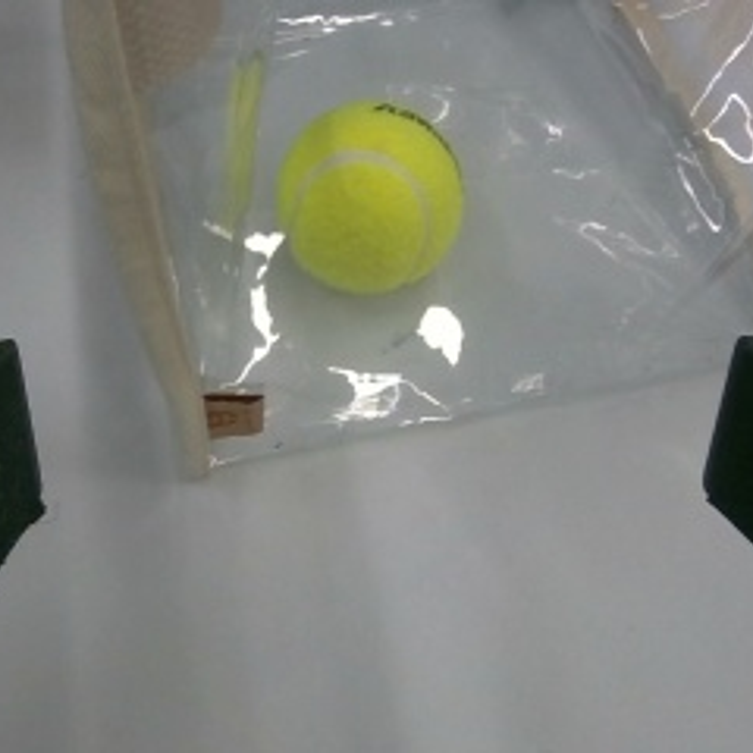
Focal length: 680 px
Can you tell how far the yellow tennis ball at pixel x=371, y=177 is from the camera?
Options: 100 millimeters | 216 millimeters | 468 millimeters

216 millimeters

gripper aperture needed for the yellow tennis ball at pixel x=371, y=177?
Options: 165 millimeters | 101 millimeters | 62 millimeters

62 millimeters

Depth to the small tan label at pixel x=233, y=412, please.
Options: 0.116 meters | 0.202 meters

0.202 meters

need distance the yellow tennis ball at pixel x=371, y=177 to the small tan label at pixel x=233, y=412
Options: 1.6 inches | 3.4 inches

3.4 inches

